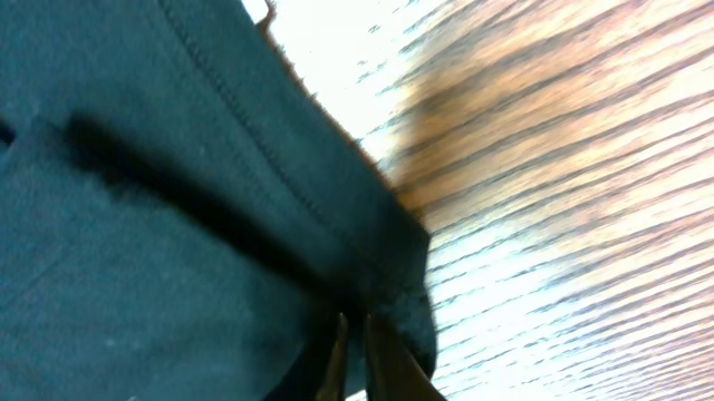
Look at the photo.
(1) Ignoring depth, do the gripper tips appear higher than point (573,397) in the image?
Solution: yes
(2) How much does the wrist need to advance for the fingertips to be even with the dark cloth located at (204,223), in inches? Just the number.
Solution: 1.1
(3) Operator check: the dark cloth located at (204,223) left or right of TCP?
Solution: left
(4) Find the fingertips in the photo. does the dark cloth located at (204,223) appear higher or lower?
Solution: higher
